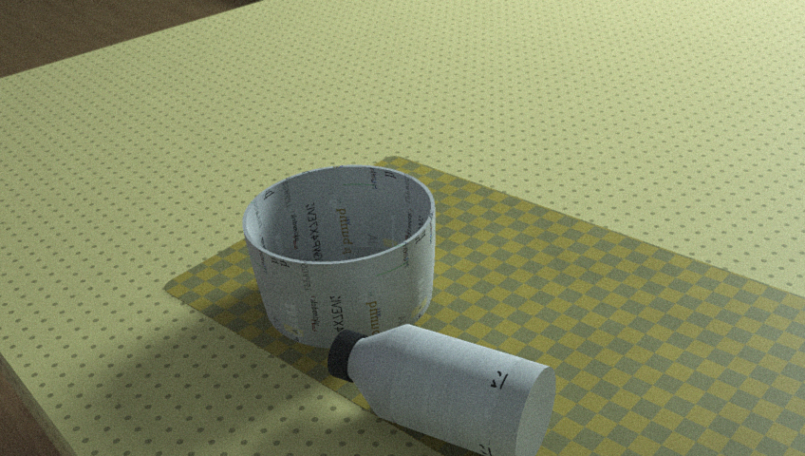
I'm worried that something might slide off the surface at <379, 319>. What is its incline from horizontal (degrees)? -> 84 degrees.
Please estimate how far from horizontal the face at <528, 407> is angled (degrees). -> 88 degrees.
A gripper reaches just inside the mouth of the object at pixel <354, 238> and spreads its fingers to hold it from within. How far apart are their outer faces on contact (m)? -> 0.127 m.
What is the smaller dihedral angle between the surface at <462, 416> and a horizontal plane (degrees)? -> 69 degrees.
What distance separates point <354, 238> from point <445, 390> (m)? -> 0.231 m.
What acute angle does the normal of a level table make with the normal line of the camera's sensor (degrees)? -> 58 degrees.
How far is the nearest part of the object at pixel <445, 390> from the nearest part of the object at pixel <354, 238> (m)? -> 0.024 m.
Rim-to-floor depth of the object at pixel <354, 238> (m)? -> 0.068 m.
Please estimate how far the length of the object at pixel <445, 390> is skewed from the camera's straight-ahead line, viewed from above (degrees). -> 58 degrees.
